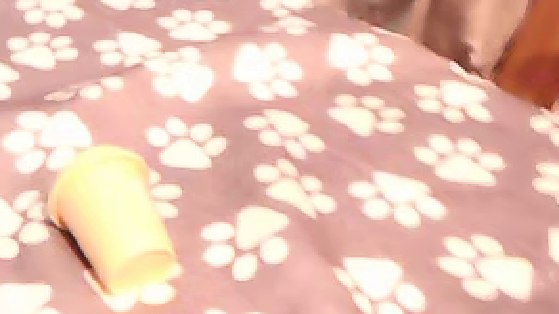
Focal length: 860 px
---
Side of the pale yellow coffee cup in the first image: left.
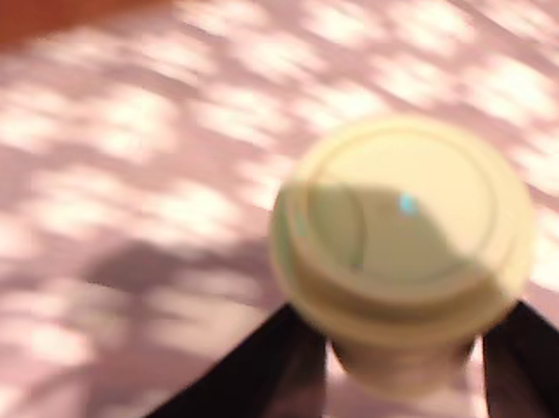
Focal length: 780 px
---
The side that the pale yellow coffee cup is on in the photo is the right.
